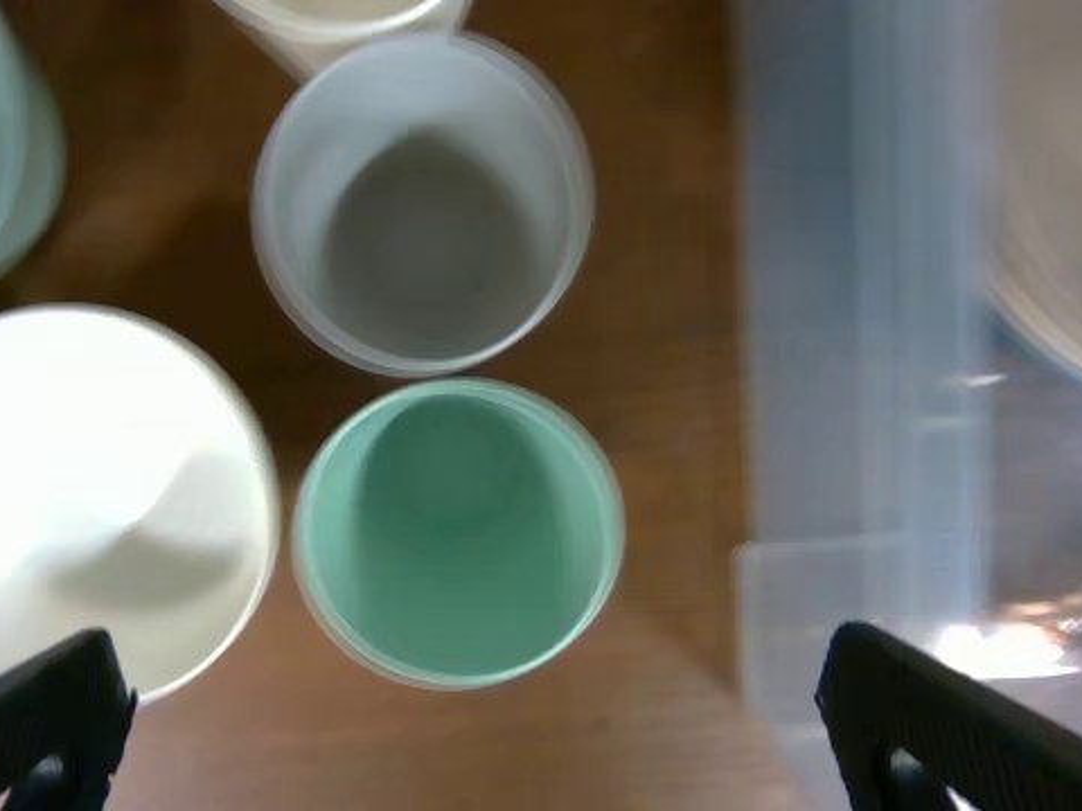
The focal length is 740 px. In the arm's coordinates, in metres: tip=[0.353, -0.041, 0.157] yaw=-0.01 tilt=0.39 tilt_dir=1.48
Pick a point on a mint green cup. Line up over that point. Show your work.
Mint green cup: pixel (458, 510)
Where the gripper would land: (465, 475)
Gap right in the picture ~ -0.002 m
Gap up in the picture ~ -0.013 m
Picture right, in the arm's axes = (cos(yaw), sin(yaw)) = (cos(-0.01), sin(-0.01)) = (1.000, -0.010)
Picture up, in the arm's axes = (-sin(yaw), cos(yaw)) = (0.010, 1.000)
Move = gap right * picture right + gap up * picture up = -0.002 * (1.000, -0.010) + (-0.013) * (0.010, 1.000) = (-0.002, -0.013) m
Target = tip + move = (0.353, -0.041) + (-0.002, -0.013) = (0.351, -0.054) m
Distance to move = sqrt((-0.002)**2 + (-0.013)**2) = 0.013 m
Lined up already (within 0.02 m)? 0.013 < 0.02, so yes
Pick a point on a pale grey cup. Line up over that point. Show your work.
Pale grey cup: pixel (422, 179)
Where the gripper would land: (465, 475)
Gap right in the picture ~ -0.016 m
Gap up in the picture ~ 0.101 m
Picture right, in the arm's axes = (cos(yaw), sin(yaw)) = (cos(-0.01), sin(-0.01)) = (1.000, -0.010)
Picture up, in the arm's axes = (-sin(yaw), cos(yaw)) = (0.010, 1.000)
Move = gap right * picture right + gap up * picture up = -0.016 * (1.000, -0.010) + 0.101 * (0.010, 1.000) = (-0.015, 0.101) m
Target = tip + move = (0.353, -0.041) + (-0.015, 0.101) = (0.338, 0.060) m
Distance to move = sqrt((-0.015)**2 + 0.101**2) = 0.102 m
Lined up already (within 0.02 m)? 0.102 >= 0.02, so no
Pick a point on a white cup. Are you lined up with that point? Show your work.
White cup: pixel (66, 492)
Where the gripper would land: (465, 475)
Gap right in the picture ~ -0.139 m
Gap up in the picture ~ -0.007 m
Picture right, in the arm's axes = (cos(yaw), sin(yaw)) = (cos(-0.01), sin(-0.01)) = (1.000, -0.010)
Picture up, in the arm's axes = (-sin(yaw), cos(yaw)) = (0.010, 1.000)
Move = gap right * picture right + gap up * picture up = -0.139 * (1.000, -0.010) + (-0.007) * (0.010, 1.000) = (-0.139, -0.006) m
Target = tip + move = (0.353, -0.041) + (-0.139, -0.006) = (0.214, -0.047) m
Distance to move = sqrt((-0.139)**2 + (-0.006)**2) = 0.139 m
Lined up (within 0.02 m)? 0.139 >= 0.02, so no
